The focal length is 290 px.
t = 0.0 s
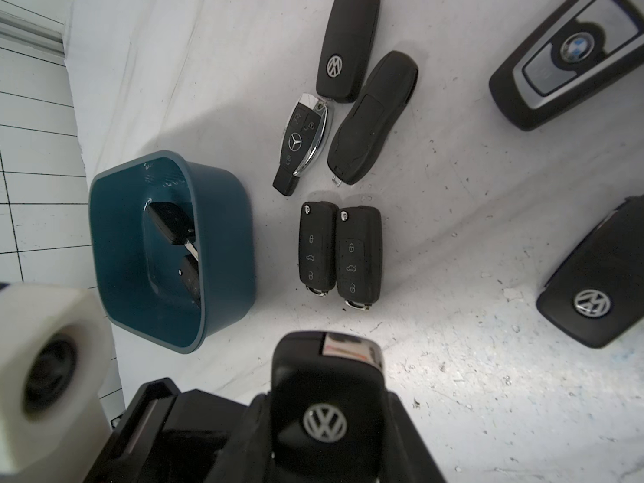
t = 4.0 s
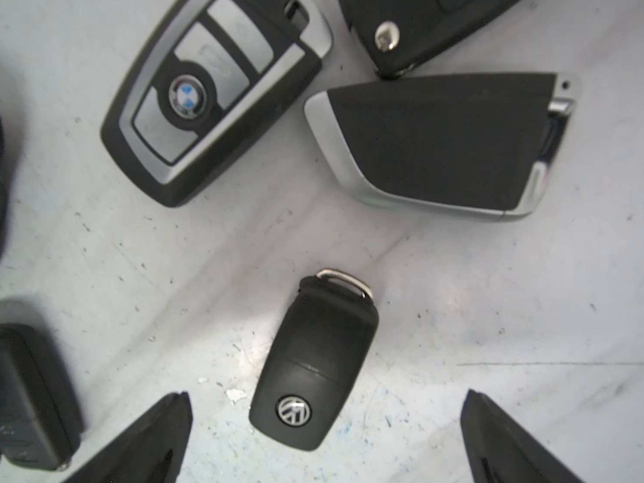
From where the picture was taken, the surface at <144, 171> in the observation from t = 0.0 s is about 30.4 cm away.
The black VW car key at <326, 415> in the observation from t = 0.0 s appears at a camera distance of 8.1 cm.
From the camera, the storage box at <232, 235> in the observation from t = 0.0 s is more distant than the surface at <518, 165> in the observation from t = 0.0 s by 10.3 cm.
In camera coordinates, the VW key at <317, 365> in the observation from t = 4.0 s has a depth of 10.4 cm.
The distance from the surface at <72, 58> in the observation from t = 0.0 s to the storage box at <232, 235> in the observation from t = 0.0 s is 59.1 cm.
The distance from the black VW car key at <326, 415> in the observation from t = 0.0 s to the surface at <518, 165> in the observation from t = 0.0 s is 15.3 cm.
